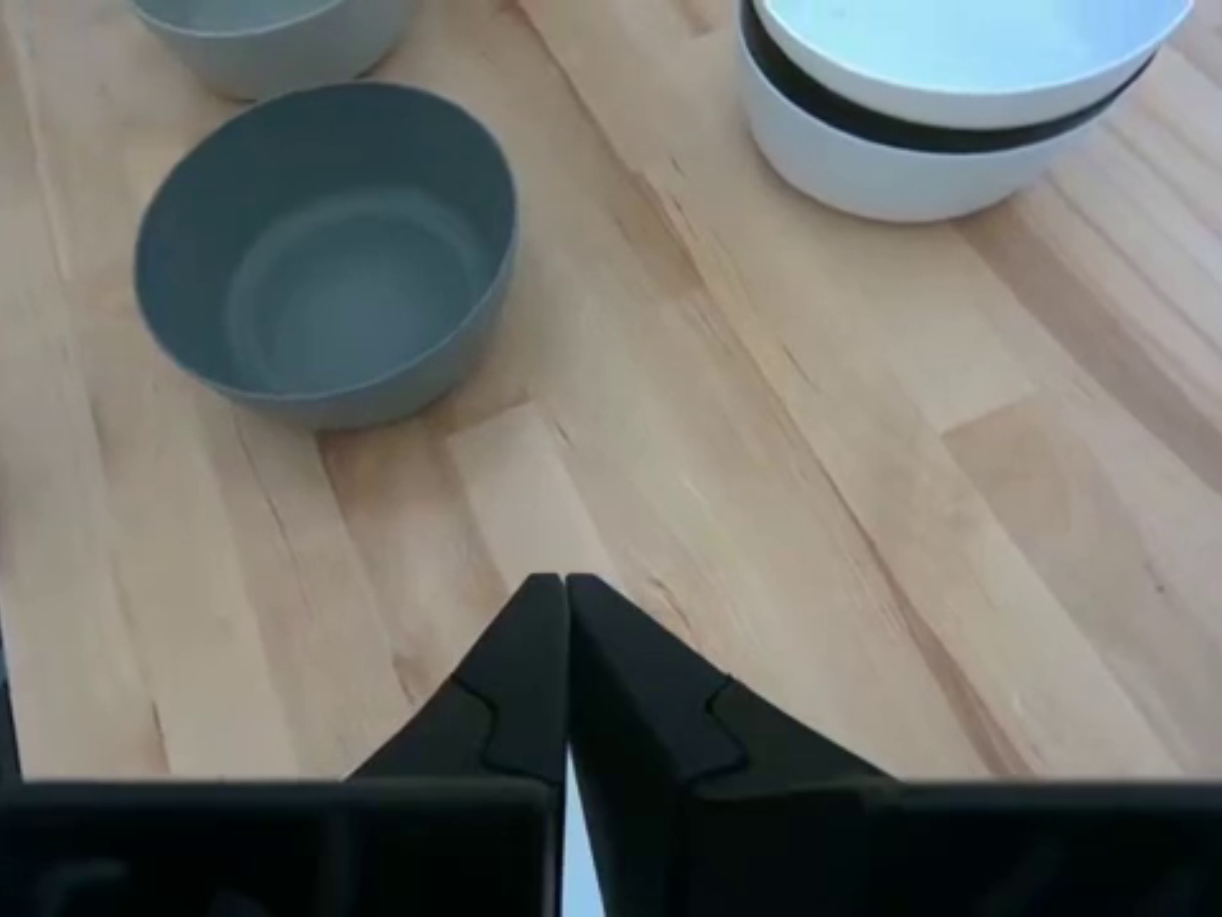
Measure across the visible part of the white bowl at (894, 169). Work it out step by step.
Real span ≈ 12.5 cm
Edges: (743, 96), (1058, 153)
Span in the image = √((1058 - 743)² + (153 - 96)²) = 320 px
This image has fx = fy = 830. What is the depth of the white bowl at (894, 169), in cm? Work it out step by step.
Distance = focal length · real span / span in the image = 830 · 12.5 / 320 = 32.4 cm
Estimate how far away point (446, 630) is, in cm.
31.7
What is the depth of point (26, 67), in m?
0.487
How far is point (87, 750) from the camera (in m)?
0.315
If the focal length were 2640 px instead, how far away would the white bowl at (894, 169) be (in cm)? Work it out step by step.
Distance = focal length · real span / span in the image = 2640 · 12.5 / 320 = 103.1 cm
